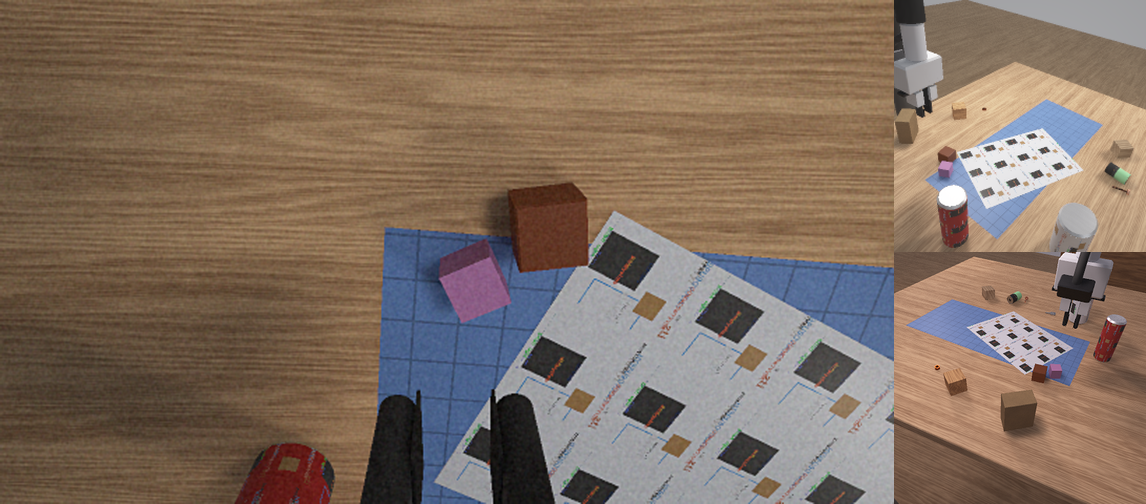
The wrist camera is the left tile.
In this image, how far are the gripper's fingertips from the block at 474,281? roughly 152 mm
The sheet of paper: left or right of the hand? right
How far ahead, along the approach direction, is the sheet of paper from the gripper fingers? roughly 176 mm
